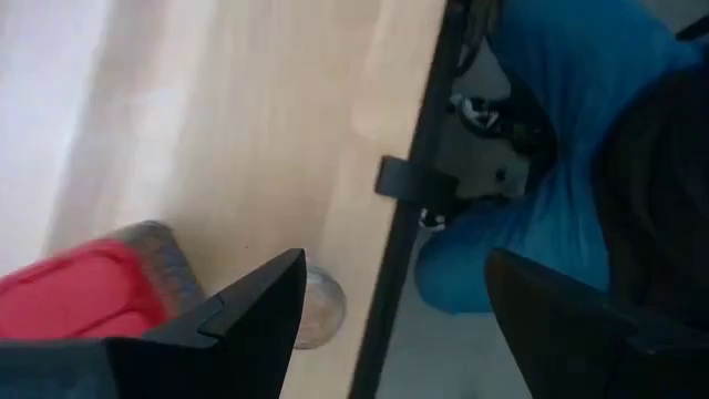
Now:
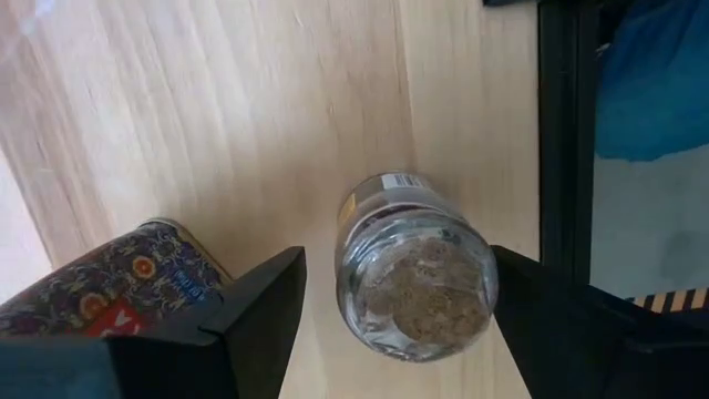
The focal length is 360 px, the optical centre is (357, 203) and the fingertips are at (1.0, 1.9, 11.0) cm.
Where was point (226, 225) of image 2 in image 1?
[203, 237]
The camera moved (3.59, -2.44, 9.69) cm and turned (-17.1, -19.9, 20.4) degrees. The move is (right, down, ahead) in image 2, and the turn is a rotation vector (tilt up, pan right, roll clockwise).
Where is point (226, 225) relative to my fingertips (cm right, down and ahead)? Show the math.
Match in image 1: (203, 237)
Lens distortion: small
Corrected for the turn = (203, 237) rotated by (17.1, 19.9, -20.4) degrees = (336, 158)
Parallax in x = 336 - 226 = 110 px
Pixels from centre = 336 - 357 = -21 px
Depth = (focal length * move right - pixels from centre * move ahead) / parallax = (360 * 3.59 - (-21) * 9.69) / 110 = (1292.4 - (-203.49)) / 110 = 1495.89 / 110 = 13.6 cm
Right of the camera = (x - centre x) * depth / focal length = (226 - 357) * 13.6 / 360 = -4.9 cm
Down from the camera = (y - centre y) * depth / focal length = (225 - 203) * 13.6 / 360 = 0.8 cm
From the fingertips = (right, down, depth) - fingertips = (-4.9, 0.8, 13.6) - (1.0, 1.9, 11.0) = (-5.9, -1.1, 2.6) cm
If I closed now, would that point be between the fingertips? no
